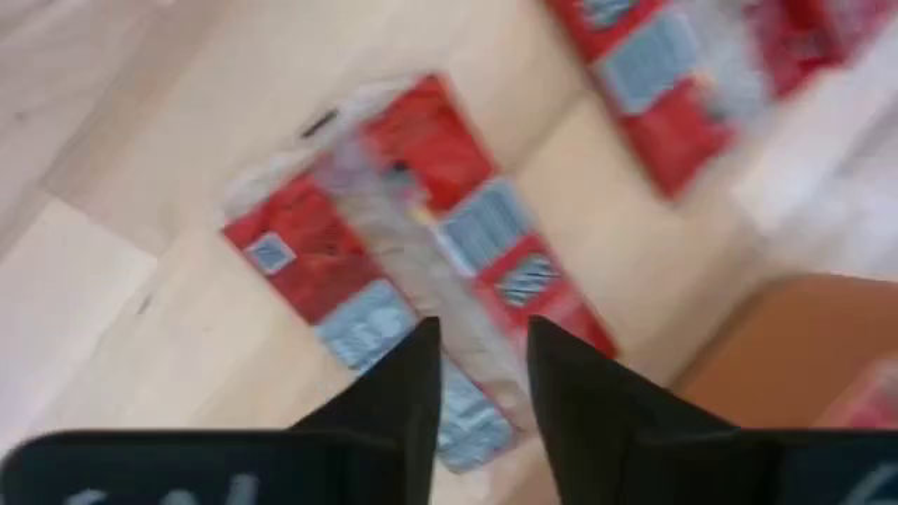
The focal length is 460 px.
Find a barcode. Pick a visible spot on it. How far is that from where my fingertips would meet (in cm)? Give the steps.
Where the fingertips would meet: at (493, 332), depth ≈ 10.9 cm
Barcode: at (653, 58), depth ≈ 18.9 cm
Ahead = object depth - fingertip depth = 18.9 - 10.9 = 8.0 cm
Right of the fingertips ≈ 7.5 cm
Down from the fingertips ≈ -10.1 cm
Total distance = √(ahead² + right² + down²) = √(8.0² + 7.5² + (-10.1)²) = 14.9 cm
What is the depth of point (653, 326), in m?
0.232
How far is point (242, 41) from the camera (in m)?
0.161
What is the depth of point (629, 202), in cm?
21.1
